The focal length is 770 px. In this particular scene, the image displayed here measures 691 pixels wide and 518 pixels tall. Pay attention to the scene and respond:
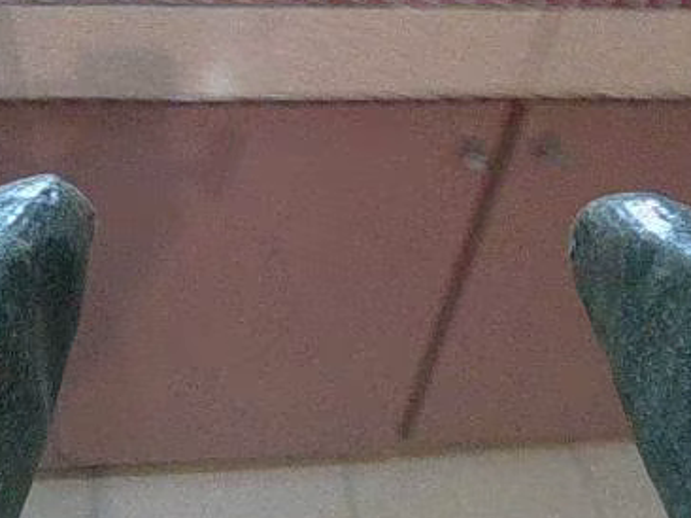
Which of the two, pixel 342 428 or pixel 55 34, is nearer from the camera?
pixel 55 34

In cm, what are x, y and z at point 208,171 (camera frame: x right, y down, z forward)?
(-9.6, -6.2, 52.5)

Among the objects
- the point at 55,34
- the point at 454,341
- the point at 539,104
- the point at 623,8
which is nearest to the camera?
the point at 55,34

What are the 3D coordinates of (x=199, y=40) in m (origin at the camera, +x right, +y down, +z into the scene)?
(-0.077, -0.115, 0.387)

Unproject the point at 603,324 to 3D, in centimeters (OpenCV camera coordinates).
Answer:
(3.2, 0.8, 9.9)

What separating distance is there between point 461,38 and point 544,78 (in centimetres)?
6.5

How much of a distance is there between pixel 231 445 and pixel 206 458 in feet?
0.125

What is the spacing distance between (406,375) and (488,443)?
0.608ft

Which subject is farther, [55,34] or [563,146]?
[563,146]

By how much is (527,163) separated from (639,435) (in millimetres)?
504

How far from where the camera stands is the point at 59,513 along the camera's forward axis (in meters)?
0.854

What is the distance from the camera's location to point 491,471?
0.918 meters

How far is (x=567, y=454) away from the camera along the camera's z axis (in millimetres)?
935

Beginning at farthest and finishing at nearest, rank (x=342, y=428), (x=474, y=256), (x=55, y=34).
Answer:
(x=342, y=428) > (x=474, y=256) > (x=55, y=34)

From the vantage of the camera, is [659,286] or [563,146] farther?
[563,146]

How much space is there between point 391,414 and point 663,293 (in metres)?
0.809

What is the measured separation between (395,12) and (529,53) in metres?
0.088

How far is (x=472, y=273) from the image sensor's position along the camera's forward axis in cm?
68.3

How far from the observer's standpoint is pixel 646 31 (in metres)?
0.437

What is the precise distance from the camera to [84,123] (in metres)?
0.476

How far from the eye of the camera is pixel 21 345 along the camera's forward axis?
7.4 cm

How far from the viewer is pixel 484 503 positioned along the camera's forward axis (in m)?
0.898

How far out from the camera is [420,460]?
91.8cm
